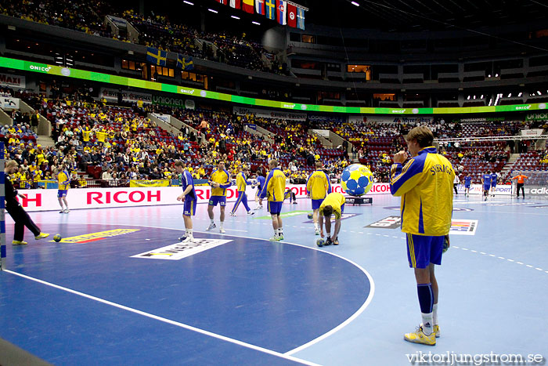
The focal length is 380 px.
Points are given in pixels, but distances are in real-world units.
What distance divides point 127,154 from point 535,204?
23.4 meters

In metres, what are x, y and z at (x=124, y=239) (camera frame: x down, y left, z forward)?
(1.47, 3.90, 9.91)

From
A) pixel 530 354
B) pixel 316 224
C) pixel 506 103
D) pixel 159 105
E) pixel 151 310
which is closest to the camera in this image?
pixel 530 354

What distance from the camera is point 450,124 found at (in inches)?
2045

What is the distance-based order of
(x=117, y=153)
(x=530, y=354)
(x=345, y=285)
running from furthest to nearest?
(x=117, y=153), (x=345, y=285), (x=530, y=354)

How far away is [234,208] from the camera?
15.6 meters

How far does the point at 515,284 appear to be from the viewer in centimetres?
559

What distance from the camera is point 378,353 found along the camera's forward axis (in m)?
3.44

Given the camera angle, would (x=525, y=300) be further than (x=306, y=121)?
No

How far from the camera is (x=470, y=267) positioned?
21.8 ft

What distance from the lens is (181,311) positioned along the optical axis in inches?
179

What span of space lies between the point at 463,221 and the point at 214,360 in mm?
12004

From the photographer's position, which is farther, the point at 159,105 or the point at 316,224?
the point at 159,105

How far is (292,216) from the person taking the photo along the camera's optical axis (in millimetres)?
15492

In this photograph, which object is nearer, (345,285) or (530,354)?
(530,354)

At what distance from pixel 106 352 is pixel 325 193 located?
7.26 metres

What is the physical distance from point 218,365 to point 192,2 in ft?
154

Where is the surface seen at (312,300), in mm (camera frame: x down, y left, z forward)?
(1513, -499, 4906)

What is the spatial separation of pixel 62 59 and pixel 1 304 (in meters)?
33.5

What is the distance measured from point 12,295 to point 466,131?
171 ft

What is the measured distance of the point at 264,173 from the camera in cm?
2459

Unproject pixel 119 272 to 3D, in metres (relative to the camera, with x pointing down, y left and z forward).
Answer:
(1.51, 2.62, 6.46)

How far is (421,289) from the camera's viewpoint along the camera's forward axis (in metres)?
3.71
